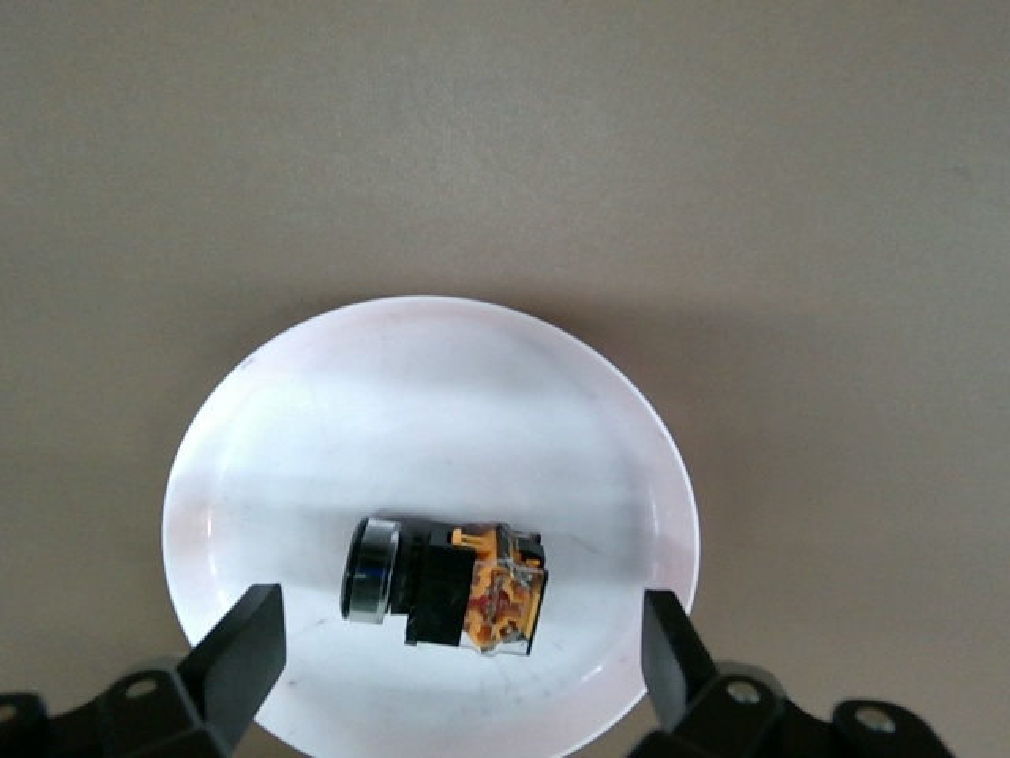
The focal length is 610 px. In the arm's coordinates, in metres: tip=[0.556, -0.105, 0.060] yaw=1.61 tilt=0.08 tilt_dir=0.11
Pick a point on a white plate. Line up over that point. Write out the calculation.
White plate: pixel (447, 409)
Going straight down, the gripper lands at: (476, 509)
Gap right in the picture ≈ -0.010 m
Gap up in the picture ≈ 0.038 m
Picture right, in the arm's axes = (cos(yaw), sin(yaw)) = (cos(1.61), sin(1.61)) = (-0.039, 0.999)
Picture up, in the arm's axes = (-sin(yaw), cos(yaw)) = (-0.999, -0.039)
Move = gap right × picture right + gap up × picture up = -0.010 × (-0.039, 0.999) + 0.038 × (-0.999, -0.039) = (-0.038, -0.011) m
Target = tip + move = (0.556, -0.105) + (-0.038, -0.011) = (0.518, -0.116) m
Length of the move = √((-0.038)² + (-0.011)²) = 0.040 m
Lined up before the move (within 0.02 m)? 0.040 ≥ 0.02, so no
